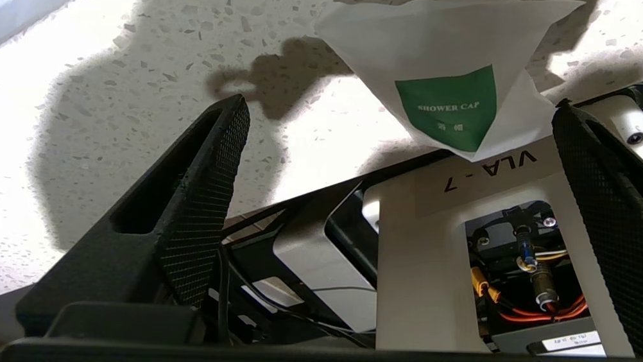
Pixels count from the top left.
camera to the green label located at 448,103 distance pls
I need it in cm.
Depth: 12.3 cm.
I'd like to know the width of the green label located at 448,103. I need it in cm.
Probably around 2.7 cm.
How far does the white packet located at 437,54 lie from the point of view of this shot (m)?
It's 0.116 m away.
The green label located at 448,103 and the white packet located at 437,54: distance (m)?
Roughly 0.015 m in a straight line.
